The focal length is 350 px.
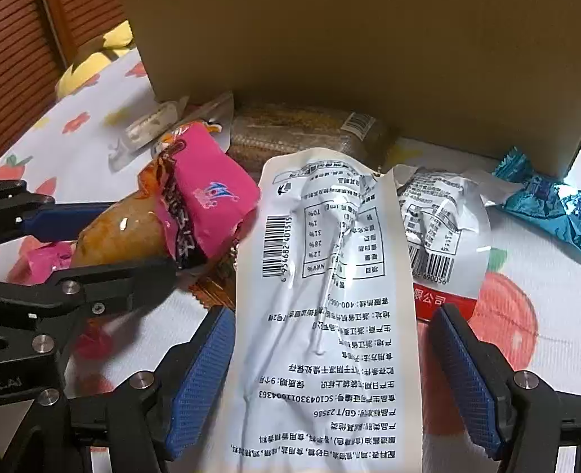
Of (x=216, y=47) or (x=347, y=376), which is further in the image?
(x=216, y=47)

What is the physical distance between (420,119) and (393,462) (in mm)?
158

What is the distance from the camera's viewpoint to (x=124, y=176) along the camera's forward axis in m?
0.204

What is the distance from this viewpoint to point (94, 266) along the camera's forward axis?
0.377 feet

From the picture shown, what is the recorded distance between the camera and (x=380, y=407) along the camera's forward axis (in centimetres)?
9.3

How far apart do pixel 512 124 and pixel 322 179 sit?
4.00 inches

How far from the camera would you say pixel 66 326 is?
0.089 meters

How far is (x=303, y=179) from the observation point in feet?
0.453

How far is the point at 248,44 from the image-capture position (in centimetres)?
17.7

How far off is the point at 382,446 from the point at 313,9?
0.597 ft

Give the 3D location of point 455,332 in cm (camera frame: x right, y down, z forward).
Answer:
(4.8, 2.9, 9.2)

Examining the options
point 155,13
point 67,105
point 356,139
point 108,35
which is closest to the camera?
point 356,139

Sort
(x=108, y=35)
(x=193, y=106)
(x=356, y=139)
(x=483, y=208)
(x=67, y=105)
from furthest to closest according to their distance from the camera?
1. (x=108, y=35)
2. (x=67, y=105)
3. (x=193, y=106)
4. (x=356, y=139)
5. (x=483, y=208)

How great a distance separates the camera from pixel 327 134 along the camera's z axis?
0.160 meters

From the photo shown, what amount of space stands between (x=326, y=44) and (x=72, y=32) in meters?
0.841

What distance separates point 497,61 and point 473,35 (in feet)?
0.054

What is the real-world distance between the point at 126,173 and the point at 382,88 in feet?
0.539

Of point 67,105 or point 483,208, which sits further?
point 67,105

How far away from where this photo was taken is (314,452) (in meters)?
0.087

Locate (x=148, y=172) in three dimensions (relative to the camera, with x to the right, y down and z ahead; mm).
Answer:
(-70, -30, 157)

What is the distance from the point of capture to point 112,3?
0.684 metres

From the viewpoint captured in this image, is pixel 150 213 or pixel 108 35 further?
pixel 108 35

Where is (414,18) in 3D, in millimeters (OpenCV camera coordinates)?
(52, -96, 124)
